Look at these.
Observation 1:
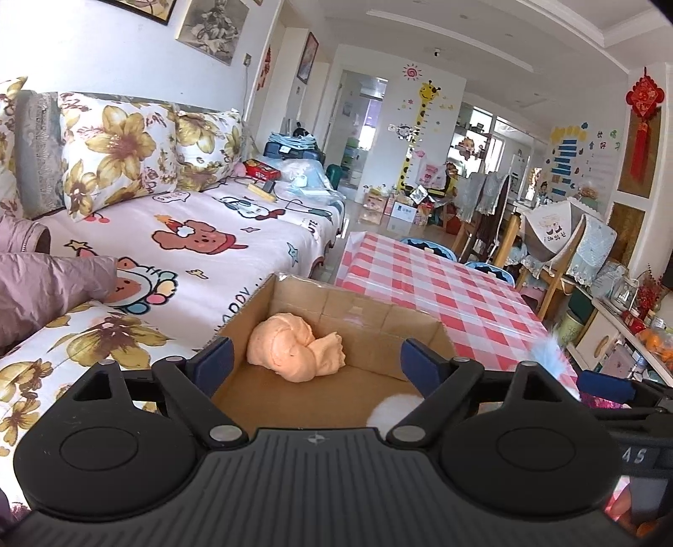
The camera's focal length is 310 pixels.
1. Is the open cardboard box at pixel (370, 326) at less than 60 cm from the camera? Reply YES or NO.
YES
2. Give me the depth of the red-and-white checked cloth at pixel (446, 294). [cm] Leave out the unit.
70.5
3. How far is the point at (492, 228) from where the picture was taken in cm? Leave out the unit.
200.2
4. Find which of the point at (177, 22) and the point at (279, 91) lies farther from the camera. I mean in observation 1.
point at (279, 91)
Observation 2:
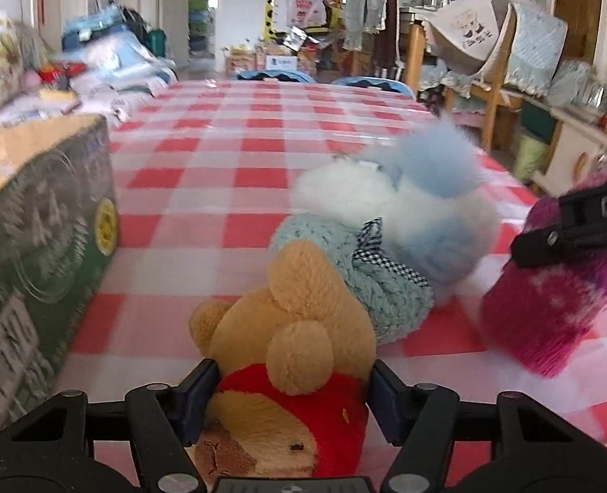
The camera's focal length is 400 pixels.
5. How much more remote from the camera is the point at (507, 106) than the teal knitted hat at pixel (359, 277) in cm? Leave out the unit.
148.5
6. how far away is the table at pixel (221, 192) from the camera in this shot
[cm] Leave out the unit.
35.8
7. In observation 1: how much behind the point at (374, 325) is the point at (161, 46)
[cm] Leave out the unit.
63.2
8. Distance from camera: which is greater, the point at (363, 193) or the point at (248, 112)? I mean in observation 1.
point at (363, 193)
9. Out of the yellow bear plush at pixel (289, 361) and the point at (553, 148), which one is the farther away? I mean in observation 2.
point at (553, 148)
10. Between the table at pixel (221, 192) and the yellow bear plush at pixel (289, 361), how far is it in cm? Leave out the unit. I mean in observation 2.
27.3
